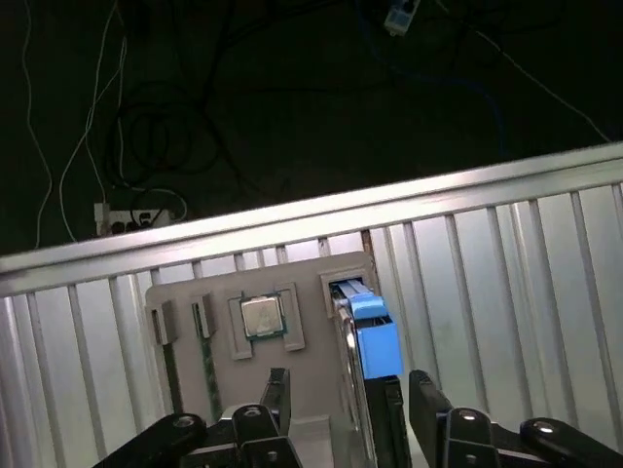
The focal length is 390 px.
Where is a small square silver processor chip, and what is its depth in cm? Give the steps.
Pixel: (263, 319)
Edge pixels: (259, 296), (266, 336)
Apparent size = √((266 - 259)² + (336 - 296)²) = 41 px
Actual size ≈ 3.5 cm
Depth = focal length × actual size / apparent size = 390 × 3.5 / 41 = 33.3 cm
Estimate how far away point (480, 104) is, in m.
1.195
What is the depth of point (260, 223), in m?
0.357
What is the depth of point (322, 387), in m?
0.347
